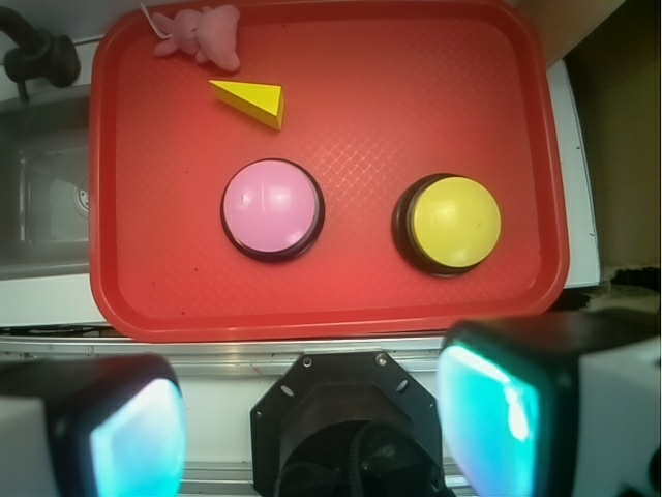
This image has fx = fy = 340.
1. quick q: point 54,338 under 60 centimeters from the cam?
Yep
